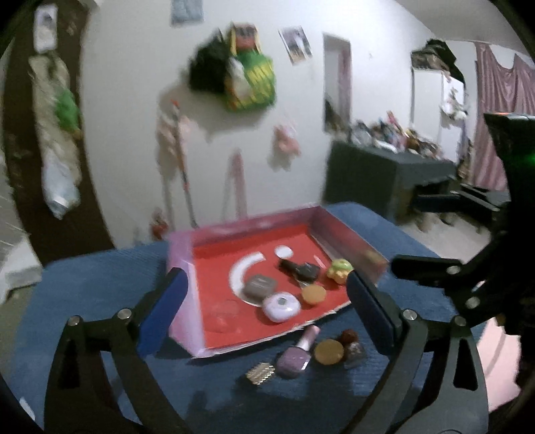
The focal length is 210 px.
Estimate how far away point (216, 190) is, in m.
1.422
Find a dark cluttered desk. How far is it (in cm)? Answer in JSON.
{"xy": [385, 170], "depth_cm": 110.8}
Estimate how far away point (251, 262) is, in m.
0.386
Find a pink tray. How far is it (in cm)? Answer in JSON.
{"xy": [348, 234], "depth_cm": 36.5}
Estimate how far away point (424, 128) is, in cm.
166.0
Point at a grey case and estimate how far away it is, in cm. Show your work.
Pixel: (259, 286)
Edges: (247, 298), (270, 277)
Span in the image = √((270 - 247)² + (298 - 277)²) = 31 px
Real span ≈ 5.0 cm
Distance from the camera = focal length · real span / span in the image = 210 · 5.0 / 31 = 33.9 cm
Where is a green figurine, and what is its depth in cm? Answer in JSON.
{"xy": [339, 269], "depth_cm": 31.5}
